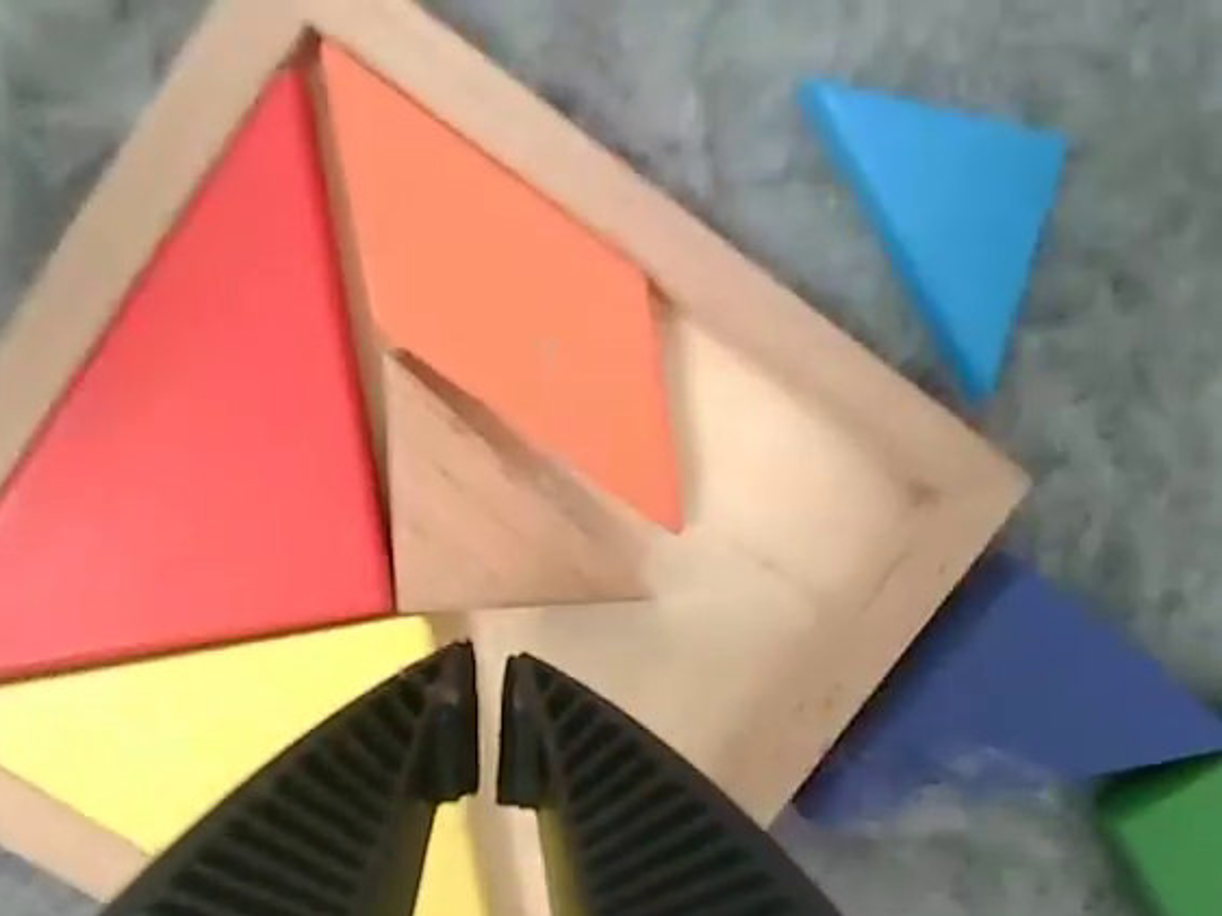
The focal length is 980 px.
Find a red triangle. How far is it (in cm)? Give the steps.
Location: (192, 504)
Edge pixels: (81, 376), (389, 581)
Apparent size = sqrt((389 - 81)^2 + (581 - 376)^2) = 370 px
True size: about 4.9 cm
Distance from the camera = focal length * true size / apparent size = 980 * 4.9 / 370 = 13.0 cm
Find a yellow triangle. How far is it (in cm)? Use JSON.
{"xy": [137, 743], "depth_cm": 13.5}
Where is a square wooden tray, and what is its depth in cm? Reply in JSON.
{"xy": [843, 500], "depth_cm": 14.0}
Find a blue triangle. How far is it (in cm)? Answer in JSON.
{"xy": [958, 185], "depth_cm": 12.8}
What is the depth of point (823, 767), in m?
0.143
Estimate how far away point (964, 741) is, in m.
0.139
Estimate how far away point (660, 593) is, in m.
0.141
